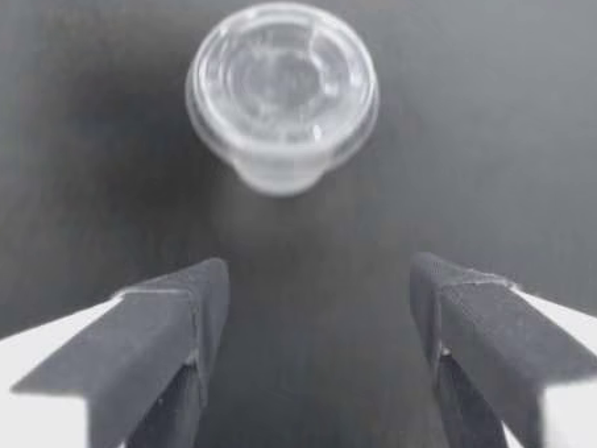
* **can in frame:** no
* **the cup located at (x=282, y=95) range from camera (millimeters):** 201
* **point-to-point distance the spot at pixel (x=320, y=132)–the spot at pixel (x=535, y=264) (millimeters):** 65
